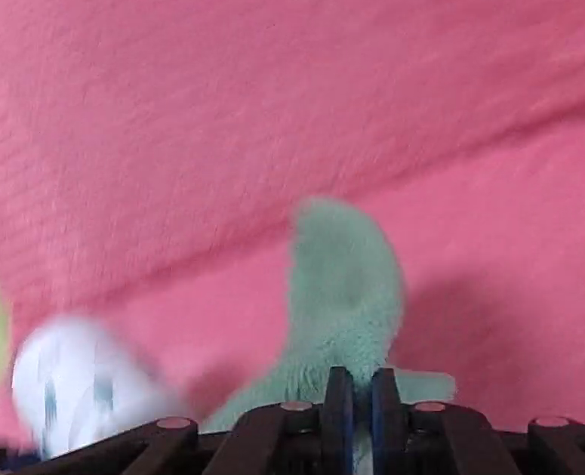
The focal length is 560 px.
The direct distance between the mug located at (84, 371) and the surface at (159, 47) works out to 31.2 cm.
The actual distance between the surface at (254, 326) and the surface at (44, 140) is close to 29.2 cm.
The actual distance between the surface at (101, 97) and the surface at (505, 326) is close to 40.1 cm.
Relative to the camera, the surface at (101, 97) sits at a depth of 49.8 cm.
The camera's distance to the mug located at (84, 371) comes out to 27.0 cm.
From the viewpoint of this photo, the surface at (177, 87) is 48.8 cm away.
